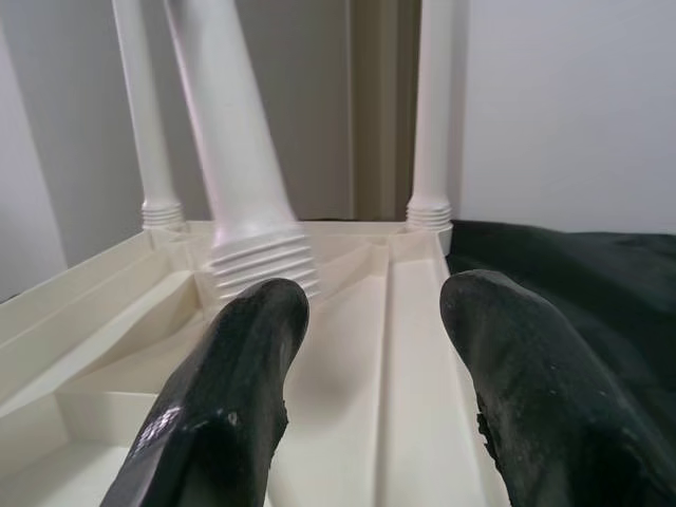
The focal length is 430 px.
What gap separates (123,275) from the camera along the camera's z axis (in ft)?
1.373

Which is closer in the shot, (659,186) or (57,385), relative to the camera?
(57,385)

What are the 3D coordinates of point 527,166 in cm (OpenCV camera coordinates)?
(20.8, -9.1, 46.8)

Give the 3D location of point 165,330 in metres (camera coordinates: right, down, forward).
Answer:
(-0.145, 0.068, 0.355)

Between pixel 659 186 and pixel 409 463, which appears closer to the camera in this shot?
pixel 409 463

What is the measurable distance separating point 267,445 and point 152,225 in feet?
1.735

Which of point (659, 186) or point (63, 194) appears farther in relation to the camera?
point (63, 194)

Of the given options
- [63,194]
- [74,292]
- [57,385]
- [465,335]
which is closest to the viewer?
[465,335]

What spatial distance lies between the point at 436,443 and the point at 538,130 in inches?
15.01

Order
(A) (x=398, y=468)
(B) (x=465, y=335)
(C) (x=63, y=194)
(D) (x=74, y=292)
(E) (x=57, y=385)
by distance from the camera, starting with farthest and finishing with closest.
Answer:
(C) (x=63, y=194) → (D) (x=74, y=292) → (E) (x=57, y=385) → (A) (x=398, y=468) → (B) (x=465, y=335)

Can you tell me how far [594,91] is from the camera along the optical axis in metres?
0.428

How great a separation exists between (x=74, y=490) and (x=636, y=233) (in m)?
0.506

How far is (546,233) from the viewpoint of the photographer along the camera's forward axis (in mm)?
464

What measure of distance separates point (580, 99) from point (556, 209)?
0.114 meters

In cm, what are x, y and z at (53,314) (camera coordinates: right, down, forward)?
(-22.1, 5.0, 32.9)

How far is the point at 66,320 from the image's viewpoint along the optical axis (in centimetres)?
33.3

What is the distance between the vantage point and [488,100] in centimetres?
47.1

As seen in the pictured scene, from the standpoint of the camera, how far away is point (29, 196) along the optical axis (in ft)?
2.937

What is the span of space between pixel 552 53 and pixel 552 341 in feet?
1.536

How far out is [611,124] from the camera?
0.428 metres

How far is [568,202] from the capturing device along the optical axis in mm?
457

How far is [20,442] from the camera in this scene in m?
0.215

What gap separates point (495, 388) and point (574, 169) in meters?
0.450
